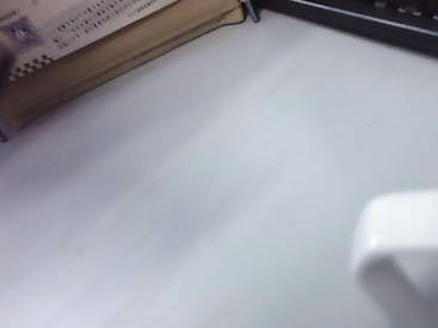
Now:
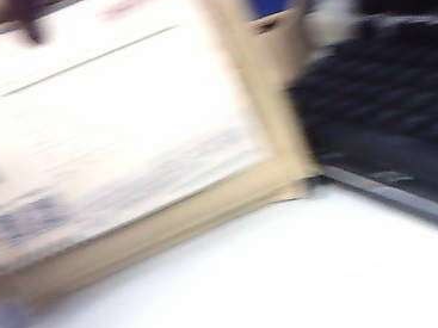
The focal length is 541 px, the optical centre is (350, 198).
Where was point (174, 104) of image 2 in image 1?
out of view
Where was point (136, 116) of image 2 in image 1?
out of view
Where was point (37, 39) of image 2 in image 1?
out of view
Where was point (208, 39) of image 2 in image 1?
out of view
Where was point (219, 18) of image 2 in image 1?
out of view
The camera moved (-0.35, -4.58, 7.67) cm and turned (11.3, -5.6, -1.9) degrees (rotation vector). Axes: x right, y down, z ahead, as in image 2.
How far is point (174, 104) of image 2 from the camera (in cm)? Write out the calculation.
Match in image 1: out of view, so can't triangulate
Depth by eye ≈ 28.8 cm
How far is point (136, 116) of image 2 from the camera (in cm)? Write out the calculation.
Match in image 1: out of view, so can't triangulate
Depth by eye ≈ 28.6 cm
